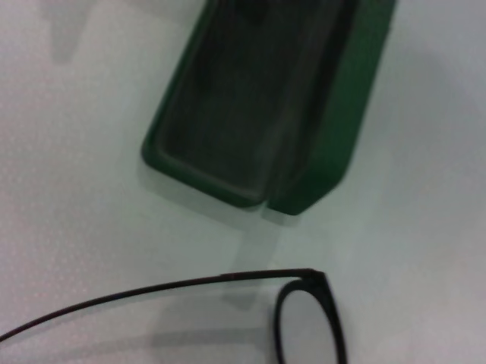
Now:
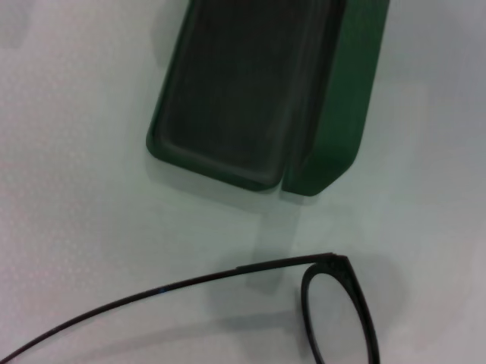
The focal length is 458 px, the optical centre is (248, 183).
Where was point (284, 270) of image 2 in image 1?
[261, 285]
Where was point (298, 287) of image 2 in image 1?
[271, 305]
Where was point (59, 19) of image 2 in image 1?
[69, 23]
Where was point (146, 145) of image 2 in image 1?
[140, 153]
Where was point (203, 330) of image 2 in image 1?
[177, 340]
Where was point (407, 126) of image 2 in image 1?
[384, 163]
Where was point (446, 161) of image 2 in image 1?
[416, 200]
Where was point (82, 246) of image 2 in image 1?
[67, 244]
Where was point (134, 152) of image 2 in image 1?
[128, 158]
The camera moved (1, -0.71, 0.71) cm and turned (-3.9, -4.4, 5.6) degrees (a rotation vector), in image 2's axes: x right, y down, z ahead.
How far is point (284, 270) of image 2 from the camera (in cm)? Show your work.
Match in image 1: (261, 285)
Lens distortion: small
Without the rotation = (261, 285) rotated by (3.9, 4.4, -5.6) degrees = (304, 250)
Parallax in x = 304 - 284 = 20 px
Pixels from centre = 304 - 248 = 56 px
Depth = (focal length * move right - pixels from centre * move ahead) / parallax = (458 * 1 - 56 * 0.71) / 20 = (458 - 39.76) / 20 = 418.24 / 20 = 20.9 cm
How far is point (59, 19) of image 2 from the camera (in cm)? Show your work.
Match in image 1: (69, 23)
Lens distortion: small
Without the rotation = (69, 23) rotated by (3.9, 4.4, -5.6) degrees = (88, 9)
Parallax in x = 88 - 59 = 29 px
Pixels from centre = 88 - 248 = -160 px
Depth = (focal length * move right - pixels from centre * move ahead) / parallax = (458 * 1 - (-160) * 0.71) / 29 = (458 - (-113.6)) / 29 = 571.6 / 29 = 19.7 cm
